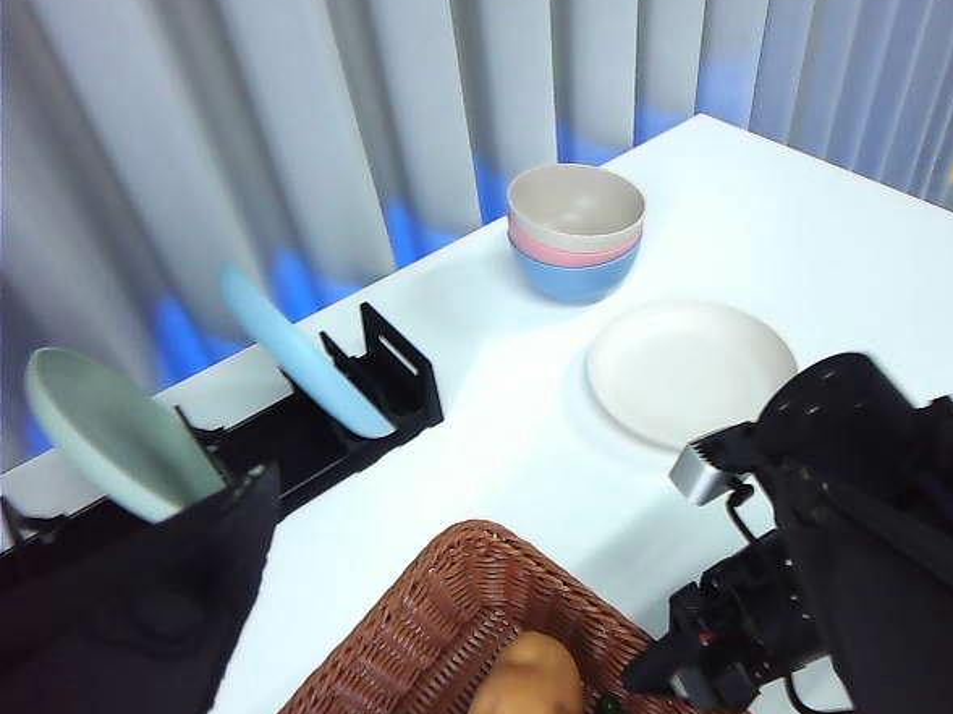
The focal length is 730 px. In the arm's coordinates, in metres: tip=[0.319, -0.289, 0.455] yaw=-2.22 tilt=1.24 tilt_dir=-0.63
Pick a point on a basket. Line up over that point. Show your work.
Basket: at (439, 632)
Spot straight below the gripper: below the image
Error right in the image ≈ -0.085 m
Error up in the image ≈ 0.178 m
Image right, in the arm's axes = (cos(yaw), sin(yaw)) = (cos(-2.22), sin(-2.22)) = (-0.605, -0.797)
Image up, in the arm's axes = (-sin(yaw), cos(yaw)) = (0.797, -0.605)
Move = error right * image right + error up * image up = -0.085 * (-0.605, -0.797) + 0.178 * (0.797, -0.605) = (0.193, -0.040) m
Target = tip + move = (0.319, -0.289) + (0.193, -0.040) = (0.512, -0.329) m
Distance to move = sqrt(0.193^2 + (-0.040)^2) = 0.197 m
Lined up already (within 0.02 m)? 0.197 >= 0.02, so no
